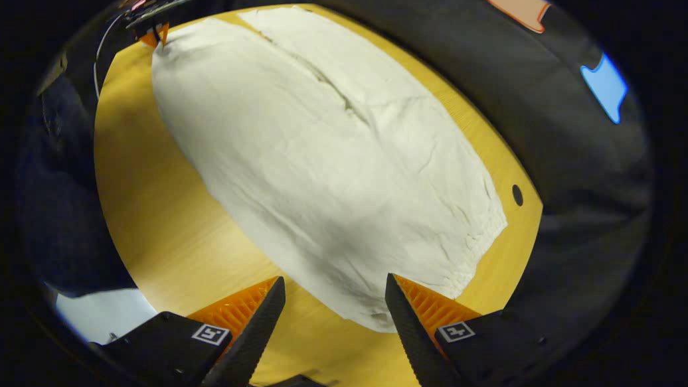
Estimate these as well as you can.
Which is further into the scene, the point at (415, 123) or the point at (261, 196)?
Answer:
the point at (415, 123)
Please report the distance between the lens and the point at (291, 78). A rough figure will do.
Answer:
26 centimeters
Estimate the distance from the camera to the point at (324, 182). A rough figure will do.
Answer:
22 centimeters
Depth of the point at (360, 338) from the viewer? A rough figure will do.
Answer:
18 centimeters
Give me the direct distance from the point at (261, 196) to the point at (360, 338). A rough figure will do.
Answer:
20 centimeters
